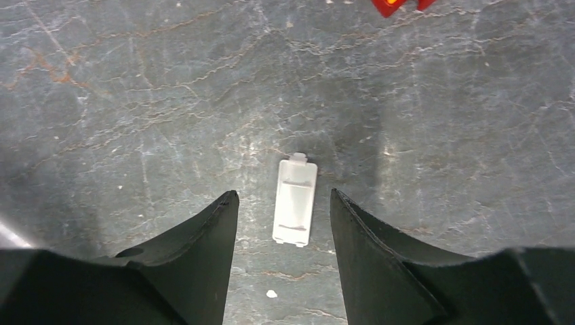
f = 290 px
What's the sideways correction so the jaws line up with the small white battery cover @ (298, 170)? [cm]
0.9 cm right.
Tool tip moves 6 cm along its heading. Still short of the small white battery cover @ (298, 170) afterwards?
No.
